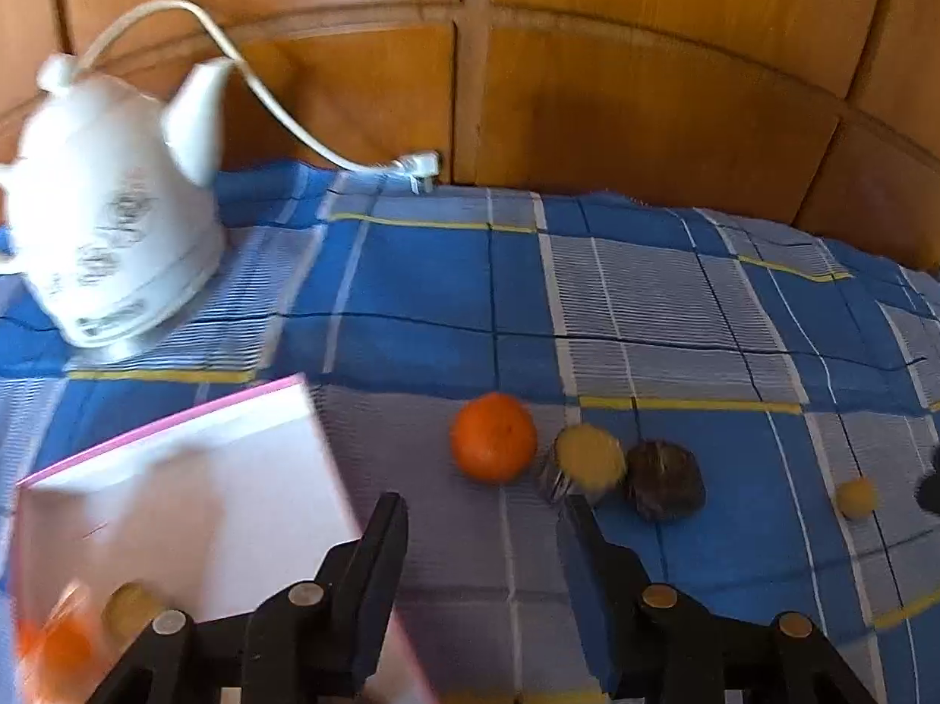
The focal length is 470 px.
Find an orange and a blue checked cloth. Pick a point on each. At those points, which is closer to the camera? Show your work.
Orange: pixel (493, 438), depth ≈ 19.8 cm
Blue checked cloth: pixel (806, 363), depth ≈ 28.6 cm
Compare the depths: 19.8 < 28.6
Closer: orange
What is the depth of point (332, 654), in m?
0.062
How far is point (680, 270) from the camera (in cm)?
33.3
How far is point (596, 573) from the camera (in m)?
0.081
